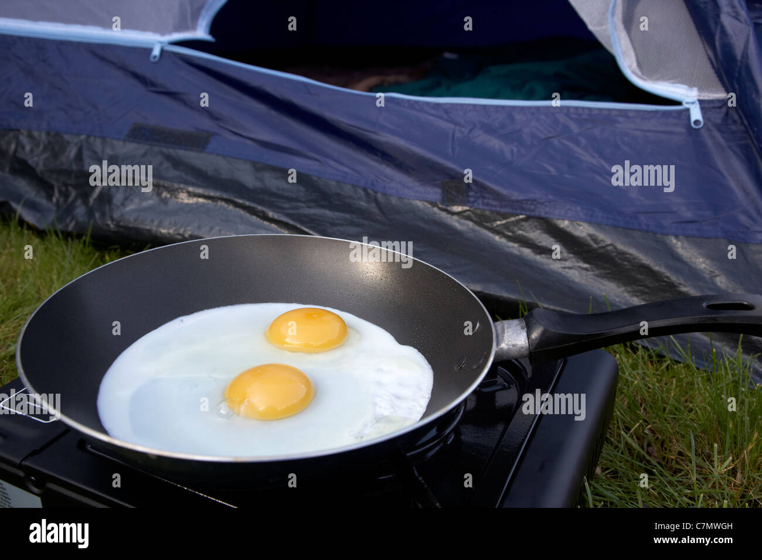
> which is deeper the pan rim or the fried egg near x=262, y=383
[1] the pan rim
[2] the fried egg
[2]
> Along whichever side is longest, how long is the pan rim?
[1] 20.0 cm
[2] 37.9 cm
[1]
> longest dimension the fried egg near x=262, y=383
[1] 39.7 cm
[2] 18.1 cm
[2]
> The pan rim near x=256, y=458 to the fried egg near x=262, y=383, how far?
[1] 9.1 cm
[2] 14.9 cm
[3] 40.1 cm
[4] 24.4 cm
[1]
